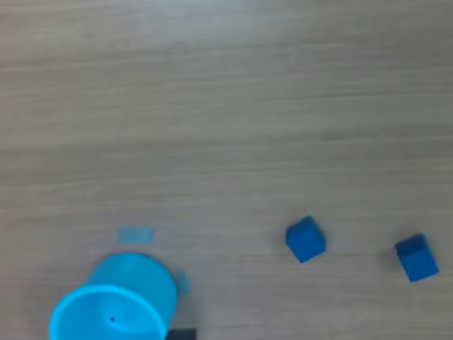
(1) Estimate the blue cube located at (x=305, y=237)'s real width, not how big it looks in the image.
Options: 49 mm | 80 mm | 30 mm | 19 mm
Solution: 30 mm
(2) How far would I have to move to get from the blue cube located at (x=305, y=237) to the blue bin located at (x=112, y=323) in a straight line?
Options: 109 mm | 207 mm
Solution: 207 mm
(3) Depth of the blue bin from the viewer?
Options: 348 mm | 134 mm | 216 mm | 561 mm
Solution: 561 mm
